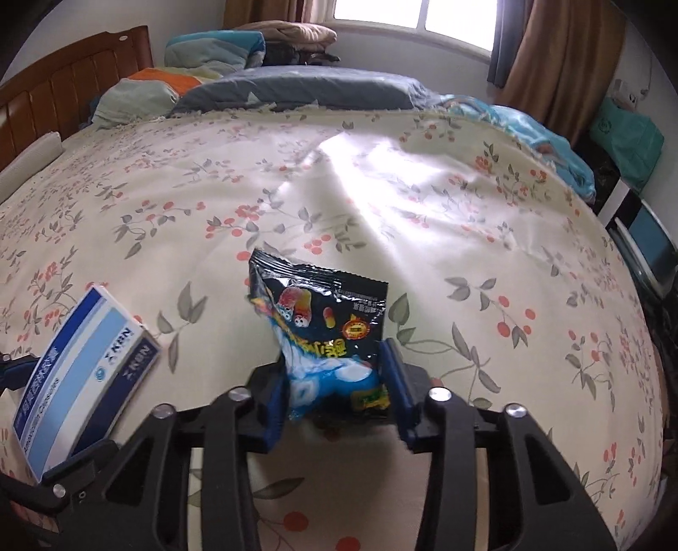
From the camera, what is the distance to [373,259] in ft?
0.564

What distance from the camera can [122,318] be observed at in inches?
4.04

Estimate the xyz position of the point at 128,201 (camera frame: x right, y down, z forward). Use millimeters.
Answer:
(-237, -91, 219)

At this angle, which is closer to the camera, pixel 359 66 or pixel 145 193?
pixel 145 193

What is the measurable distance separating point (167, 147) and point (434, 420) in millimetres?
497

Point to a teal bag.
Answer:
(627, 136)

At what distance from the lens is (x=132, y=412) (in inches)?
3.63

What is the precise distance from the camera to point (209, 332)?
0.428 feet

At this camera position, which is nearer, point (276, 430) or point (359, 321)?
point (276, 430)

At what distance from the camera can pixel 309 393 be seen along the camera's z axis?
0.098m

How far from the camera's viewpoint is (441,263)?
0.183 m

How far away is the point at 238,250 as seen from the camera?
0.173 m

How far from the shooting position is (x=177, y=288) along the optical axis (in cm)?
14.8

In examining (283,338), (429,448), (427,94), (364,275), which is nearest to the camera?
(429,448)

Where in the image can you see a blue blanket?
(547, 144)

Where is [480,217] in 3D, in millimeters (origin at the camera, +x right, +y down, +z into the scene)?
(150, -66, 236)

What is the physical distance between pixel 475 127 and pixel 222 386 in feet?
1.488

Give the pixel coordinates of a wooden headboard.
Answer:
(72,72)

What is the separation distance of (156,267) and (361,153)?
0.881ft

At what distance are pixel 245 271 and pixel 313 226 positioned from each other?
63 mm
